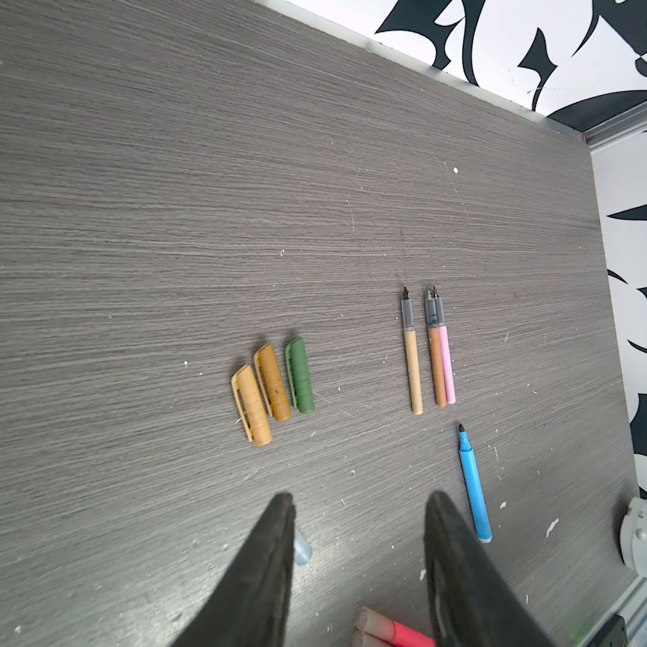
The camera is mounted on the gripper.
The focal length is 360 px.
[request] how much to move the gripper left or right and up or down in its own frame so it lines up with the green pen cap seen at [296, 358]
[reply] left 4.7 cm and down 8.0 cm
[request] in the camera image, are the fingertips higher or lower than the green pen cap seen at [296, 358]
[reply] lower
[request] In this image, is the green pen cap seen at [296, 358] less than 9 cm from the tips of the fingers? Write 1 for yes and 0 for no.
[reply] 0
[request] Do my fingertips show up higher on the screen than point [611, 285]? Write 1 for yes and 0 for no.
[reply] 0
